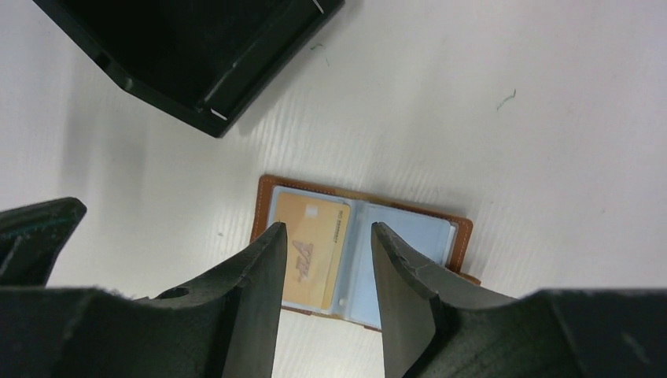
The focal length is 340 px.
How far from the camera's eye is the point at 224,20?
237 mm

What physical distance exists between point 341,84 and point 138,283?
0.765 ft

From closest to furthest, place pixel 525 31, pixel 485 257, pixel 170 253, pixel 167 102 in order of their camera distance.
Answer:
1. pixel 167 102
2. pixel 525 31
3. pixel 485 257
4. pixel 170 253

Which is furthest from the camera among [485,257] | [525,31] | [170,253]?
[170,253]

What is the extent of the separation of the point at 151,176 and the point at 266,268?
21.1 cm

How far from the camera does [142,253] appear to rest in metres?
0.279

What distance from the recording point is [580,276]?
24.7 cm

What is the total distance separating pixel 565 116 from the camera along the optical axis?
228 mm

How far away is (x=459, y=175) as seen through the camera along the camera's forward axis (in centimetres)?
24.2

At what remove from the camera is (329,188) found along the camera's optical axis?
0.252 meters

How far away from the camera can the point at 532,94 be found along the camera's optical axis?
0.227m

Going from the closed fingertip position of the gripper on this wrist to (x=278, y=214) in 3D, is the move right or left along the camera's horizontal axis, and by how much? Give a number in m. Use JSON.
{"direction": "left", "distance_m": 0.038}

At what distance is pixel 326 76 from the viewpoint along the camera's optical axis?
0.783 feet

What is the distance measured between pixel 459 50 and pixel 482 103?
39 mm

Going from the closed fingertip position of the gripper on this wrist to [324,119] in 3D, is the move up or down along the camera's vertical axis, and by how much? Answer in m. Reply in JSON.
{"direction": "up", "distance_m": 0.068}

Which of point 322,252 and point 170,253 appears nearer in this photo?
point 322,252

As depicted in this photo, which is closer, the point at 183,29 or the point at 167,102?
the point at 167,102

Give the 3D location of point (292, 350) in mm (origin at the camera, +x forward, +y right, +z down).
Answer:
(281, -32, 133)

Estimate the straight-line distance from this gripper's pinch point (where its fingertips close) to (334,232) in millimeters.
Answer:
102

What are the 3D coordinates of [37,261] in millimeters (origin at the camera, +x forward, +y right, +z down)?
(162, -141, 34)

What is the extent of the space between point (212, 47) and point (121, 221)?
0.158 metres

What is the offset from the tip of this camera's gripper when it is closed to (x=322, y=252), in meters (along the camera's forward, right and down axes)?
(0.105, -0.005, 0.030)

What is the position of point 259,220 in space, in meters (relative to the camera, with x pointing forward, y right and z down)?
(0.261, -0.055, 0.023)

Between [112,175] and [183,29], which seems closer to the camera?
[183,29]

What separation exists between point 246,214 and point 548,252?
226 mm

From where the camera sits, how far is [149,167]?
0.264 metres

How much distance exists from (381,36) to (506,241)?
6.73 inches
